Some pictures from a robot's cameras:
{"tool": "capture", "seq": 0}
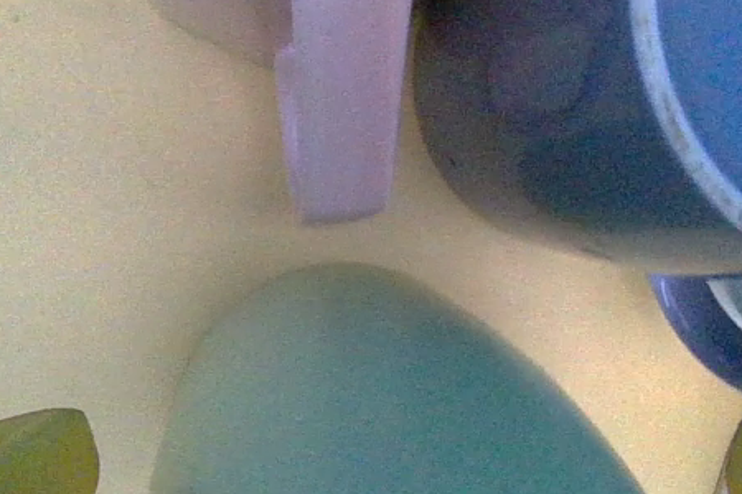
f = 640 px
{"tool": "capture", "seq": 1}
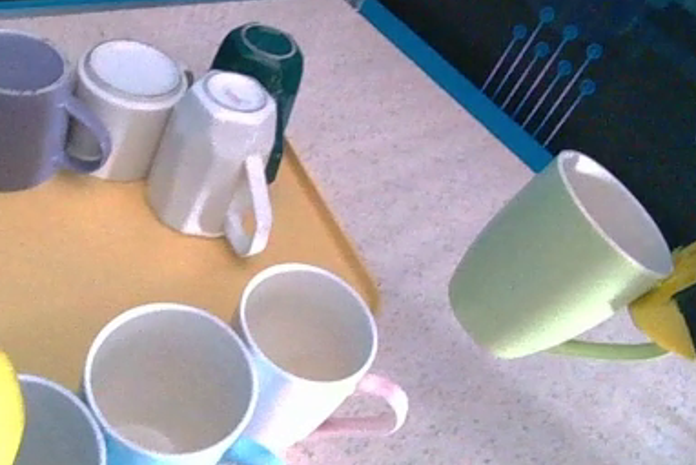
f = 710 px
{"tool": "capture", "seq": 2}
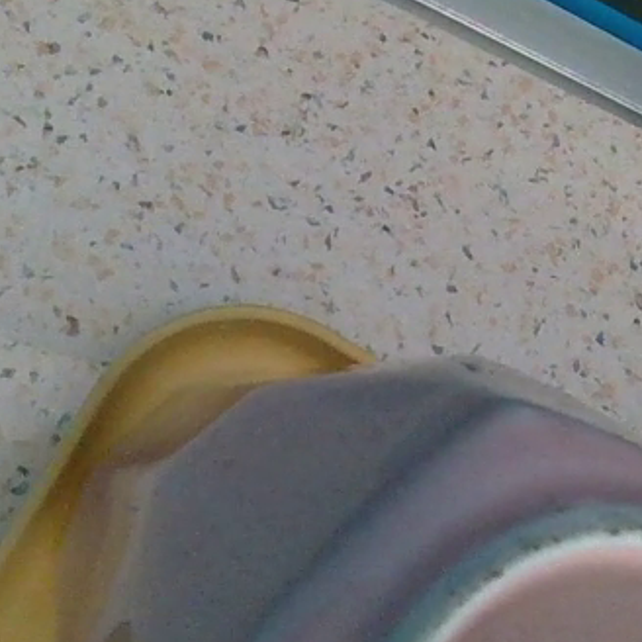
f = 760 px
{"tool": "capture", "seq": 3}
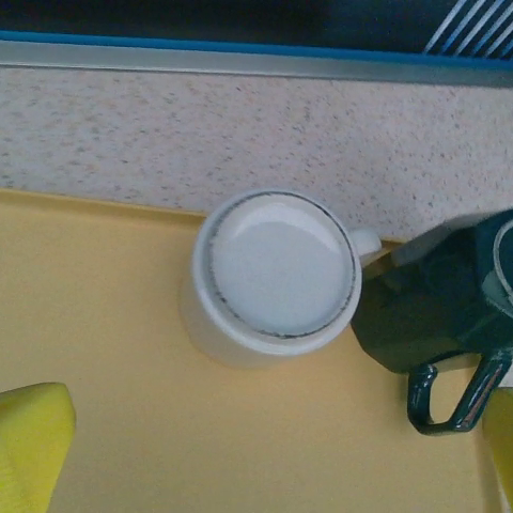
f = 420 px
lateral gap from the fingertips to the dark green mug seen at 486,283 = 9.1 centimetres to the right
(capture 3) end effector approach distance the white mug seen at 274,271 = 9.5 centimetres
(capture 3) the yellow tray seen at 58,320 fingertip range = 18.3 centimetres
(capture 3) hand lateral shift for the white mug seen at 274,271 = 0.2 centimetres to the left
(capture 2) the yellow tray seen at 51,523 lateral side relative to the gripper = left
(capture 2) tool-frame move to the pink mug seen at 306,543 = 0.4 centimetres to the left; 3.0 centimetres up; 1.9 centimetres back
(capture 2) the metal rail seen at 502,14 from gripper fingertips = 17.8 centimetres
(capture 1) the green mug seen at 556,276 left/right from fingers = 9.8 centimetres to the right
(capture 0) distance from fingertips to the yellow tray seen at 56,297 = 9.5 centimetres
